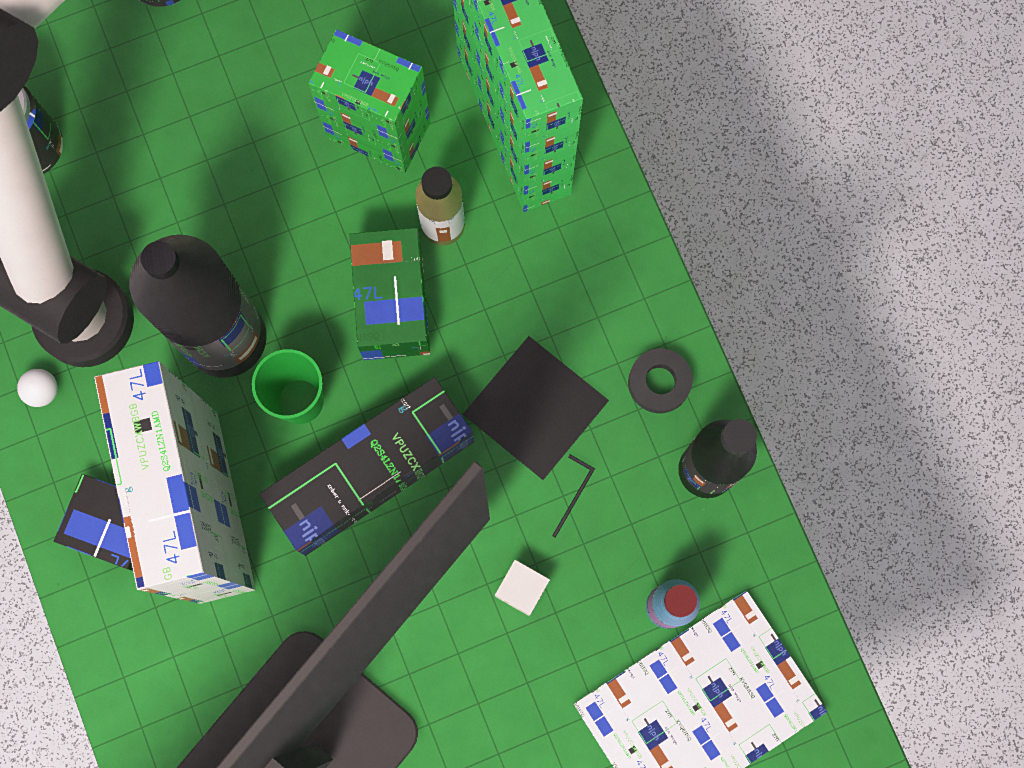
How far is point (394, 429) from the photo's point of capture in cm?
151.1

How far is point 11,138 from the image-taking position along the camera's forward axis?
1180 mm

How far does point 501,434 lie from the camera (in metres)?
1.581

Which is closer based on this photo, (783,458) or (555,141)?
(555,141)

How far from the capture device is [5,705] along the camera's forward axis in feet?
7.153

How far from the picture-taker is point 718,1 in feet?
7.825

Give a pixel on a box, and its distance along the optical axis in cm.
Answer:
(522,93), 135.9 cm

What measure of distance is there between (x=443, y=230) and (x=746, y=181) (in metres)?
0.890

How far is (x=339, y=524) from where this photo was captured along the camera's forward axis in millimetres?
1511

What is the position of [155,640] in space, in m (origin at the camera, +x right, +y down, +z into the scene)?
(-0.364, 0.262, 1.543)

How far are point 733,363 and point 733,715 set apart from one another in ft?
2.786

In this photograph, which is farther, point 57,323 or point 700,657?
point 700,657

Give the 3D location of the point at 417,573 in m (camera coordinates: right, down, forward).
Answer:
(-0.077, 0.154, 1.225)

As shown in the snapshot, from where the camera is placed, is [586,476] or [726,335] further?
[726,335]

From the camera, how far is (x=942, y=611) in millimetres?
2207

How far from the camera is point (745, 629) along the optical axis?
5.027ft

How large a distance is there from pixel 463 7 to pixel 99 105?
1.454ft

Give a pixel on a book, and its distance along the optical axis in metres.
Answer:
(704, 697), 1.520 metres

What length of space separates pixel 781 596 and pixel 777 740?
5.69 inches
